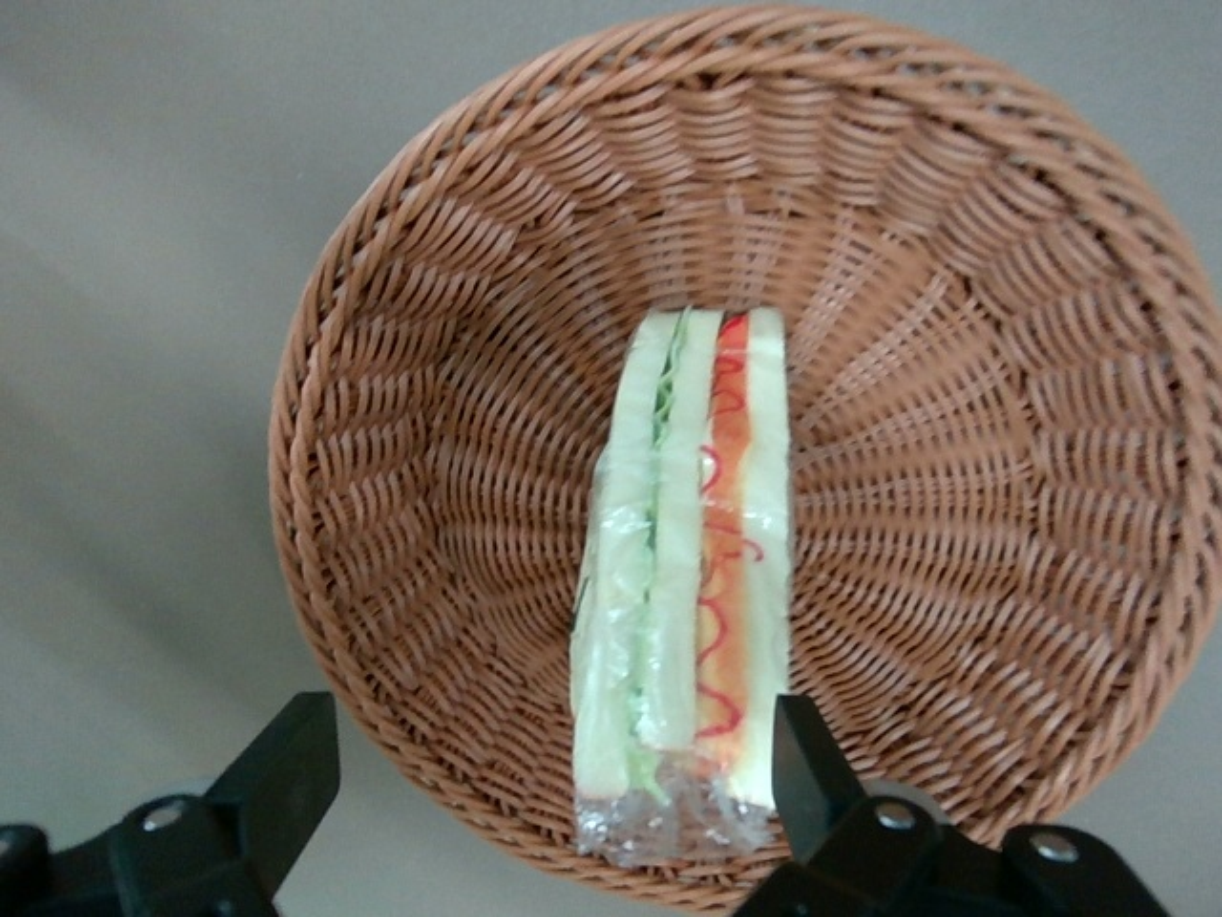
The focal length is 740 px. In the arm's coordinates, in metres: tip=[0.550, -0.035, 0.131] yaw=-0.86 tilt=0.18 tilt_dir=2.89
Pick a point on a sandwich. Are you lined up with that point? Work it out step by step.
Sandwich: at (686, 591)
Going straight down, the gripper lands at: (575, 667)
Gap right in the picture ≈ 0.026 m
Gap up in the picture ≈ 0.016 m
Picture right, in the arm's axes = (cos(yaw), sin(yaw)) = (cos(-0.86), sin(-0.86)) = (0.652, -0.758)
Picture up, in the arm's axes = (-sin(yaw), cos(yaw)) = (0.758, 0.652)
Move = gap right × picture right + gap up × picture up = 0.026 × (0.652, -0.758) + 0.016 × (0.758, 0.652) = (0.029, -0.009) m
New position = tip + move = (0.550, -0.035) + (0.029, -0.009) = (0.579, -0.044) m
Distance to move = √(0.029² + (-0.009)²) = 0.030 m
Lined up (within 0.02 m)? 0.030 ≥ 0.02, so no
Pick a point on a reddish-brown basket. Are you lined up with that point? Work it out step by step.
Reddish-brown basket: at (957, 289)
Going straight down, the gripper lands at: (575, 667)
Gap right in the picture ≈ 0.107 m
Gap up in the picture ≈ 0.086 m
Picture right, in the arm's axes = (cos(yaw), sin(yaw)) = (cos(-0.86), sin(-0.86)) = (0.652, -0.758)
Picture up, in the arm's axes = (-sin(yaw), cos(yaw)) = (0.758, 0.652)
Move = gap right × picture right + gap up × picture up = 0.107 × (0.652, -0.758) + 0.086 × (0.758, 0.652) = (0.135, -0.025) m
New position = tip + move = (0.550, -0.035) + (0.135, -0.025) = (0.685, -0.060) m
Distance to move = √(0.135² + (-0.025)²) = 0.137 m
Lined up (within 0.02 m)? 0.137 ≥ 0.02, so no
